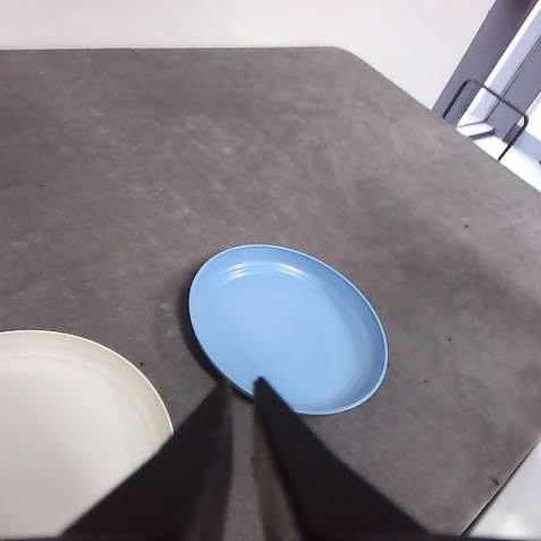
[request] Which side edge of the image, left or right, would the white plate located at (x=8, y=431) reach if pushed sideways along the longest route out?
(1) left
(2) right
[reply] (2) right
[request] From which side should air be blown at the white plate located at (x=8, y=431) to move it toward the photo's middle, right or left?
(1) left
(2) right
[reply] (1) left
